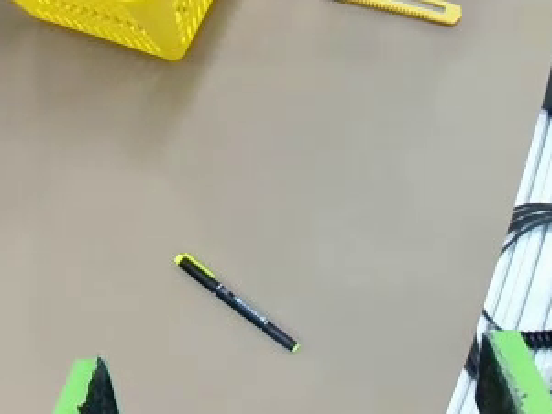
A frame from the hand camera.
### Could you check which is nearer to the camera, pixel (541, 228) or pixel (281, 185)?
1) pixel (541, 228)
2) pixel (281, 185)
2) pixel (281, 185)

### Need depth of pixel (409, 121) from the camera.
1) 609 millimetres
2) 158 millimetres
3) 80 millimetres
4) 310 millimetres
1) 609 millimetres

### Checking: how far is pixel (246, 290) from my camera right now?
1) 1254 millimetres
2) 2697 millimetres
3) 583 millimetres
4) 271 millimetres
3) 583 millimetres

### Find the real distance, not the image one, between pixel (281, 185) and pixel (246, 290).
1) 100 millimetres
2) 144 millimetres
1) 100 millimetres

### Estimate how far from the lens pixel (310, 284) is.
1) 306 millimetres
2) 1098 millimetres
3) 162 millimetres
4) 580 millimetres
4) 580 millimetres

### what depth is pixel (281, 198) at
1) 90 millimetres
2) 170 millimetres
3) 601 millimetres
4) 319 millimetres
3) 601 millimetres

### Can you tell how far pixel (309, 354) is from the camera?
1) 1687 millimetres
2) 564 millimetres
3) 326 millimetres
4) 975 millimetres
2) 564 millimetres

